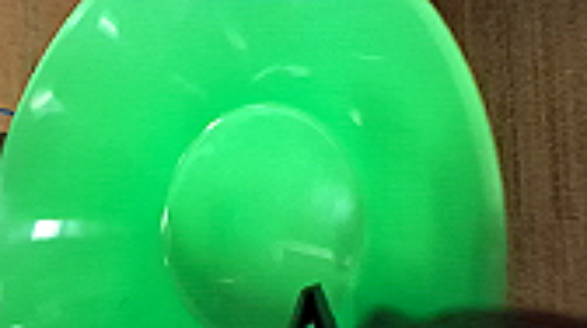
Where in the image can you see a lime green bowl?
(253,165)

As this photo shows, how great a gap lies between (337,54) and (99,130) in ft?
0.48

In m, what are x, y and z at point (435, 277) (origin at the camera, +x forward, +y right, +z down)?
(0.102, 0.046, 0.037)

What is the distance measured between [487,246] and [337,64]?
8.8cm

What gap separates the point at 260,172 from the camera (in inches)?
7.51

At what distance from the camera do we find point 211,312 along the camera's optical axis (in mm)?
193

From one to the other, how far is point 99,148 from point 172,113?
0.155 feet

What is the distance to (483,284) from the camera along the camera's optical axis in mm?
82

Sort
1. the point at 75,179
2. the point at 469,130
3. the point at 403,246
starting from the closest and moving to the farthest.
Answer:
the point at 469,130 → the point at 403,246 → the point at 75,179

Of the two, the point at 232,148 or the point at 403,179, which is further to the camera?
the point at 232,148

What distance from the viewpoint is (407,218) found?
0.392 feet

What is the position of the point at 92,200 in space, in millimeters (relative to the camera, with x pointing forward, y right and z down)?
(189, -120, 22)

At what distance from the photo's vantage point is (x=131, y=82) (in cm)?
18.4

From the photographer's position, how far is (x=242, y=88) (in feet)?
0.62

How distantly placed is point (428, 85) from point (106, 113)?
0.18 m

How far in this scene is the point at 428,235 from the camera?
10.7cm

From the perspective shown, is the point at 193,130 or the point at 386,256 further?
the point at 193,130

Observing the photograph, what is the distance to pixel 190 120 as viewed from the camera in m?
0.20
